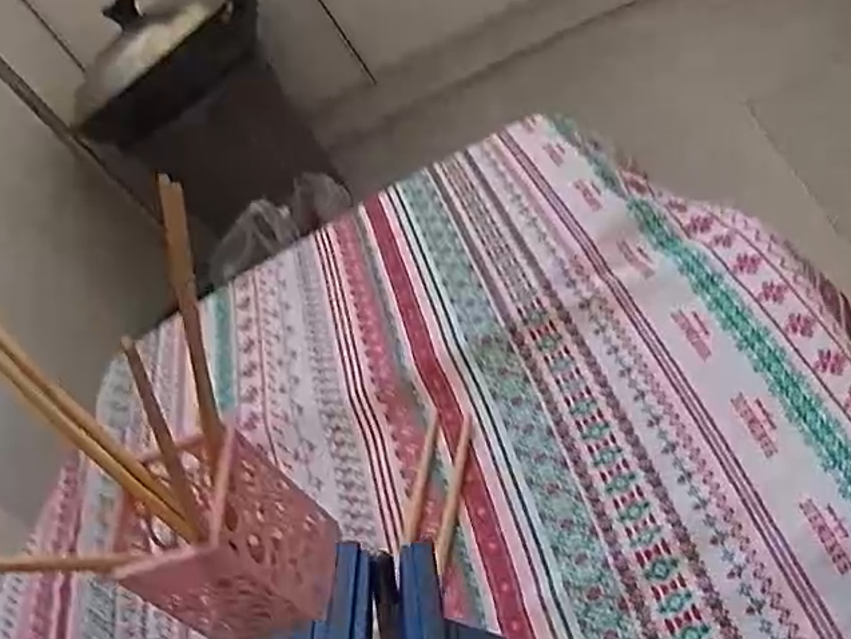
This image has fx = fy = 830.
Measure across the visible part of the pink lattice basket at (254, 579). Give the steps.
Physical size ~ 9.2 cm
Edge pixels: (172, 616), (293, 482)
Apparent size = sqrt((293 - 172)**2 + (616 - 482)**2) = 181 px
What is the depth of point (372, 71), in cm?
128.4
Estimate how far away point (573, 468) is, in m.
0.393
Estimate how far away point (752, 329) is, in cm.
38.3
